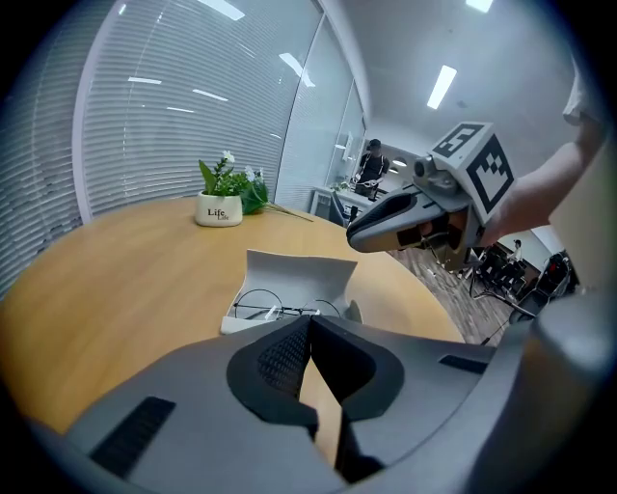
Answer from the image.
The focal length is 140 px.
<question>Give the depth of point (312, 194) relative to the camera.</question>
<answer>Looking through the camera, point (312, 194) is about 70 inches away.</answer>
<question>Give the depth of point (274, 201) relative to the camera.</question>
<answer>Looking through the camera, point (274, 201) is about 45 inches away.</answer>
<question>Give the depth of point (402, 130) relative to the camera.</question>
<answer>Looking through the camera, point (402, 130) is about 107 inches away.</answer>
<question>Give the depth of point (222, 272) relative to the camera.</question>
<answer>Looking through the camera, point (222, 272) is about 8 inches away.</answer>
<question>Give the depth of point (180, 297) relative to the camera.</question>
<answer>Looking through the camera, point (180, 297) is about 6 inches away.</answer>
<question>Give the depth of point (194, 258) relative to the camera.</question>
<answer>Looking through the camera, point (194, 258) is about 9 inches away.</answer>
